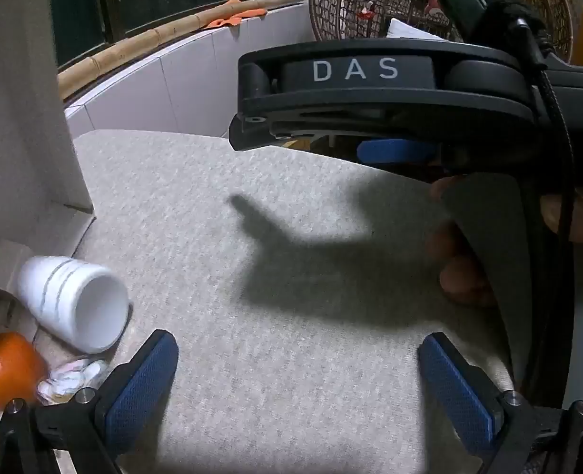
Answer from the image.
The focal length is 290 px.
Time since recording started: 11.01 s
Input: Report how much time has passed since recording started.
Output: 11.01 s
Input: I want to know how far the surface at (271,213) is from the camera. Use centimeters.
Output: 16.3 cm from the camera.
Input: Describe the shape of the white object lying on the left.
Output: roughly cylindrical
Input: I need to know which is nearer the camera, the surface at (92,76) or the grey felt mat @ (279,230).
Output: the grey felt mat @ (279,230)
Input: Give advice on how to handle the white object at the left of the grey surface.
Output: Grip it gently around its curved sides so that it doesn't roll away.
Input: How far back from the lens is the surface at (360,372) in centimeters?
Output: Its depth is about 10.8 cm.
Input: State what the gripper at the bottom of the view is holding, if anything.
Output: nothing
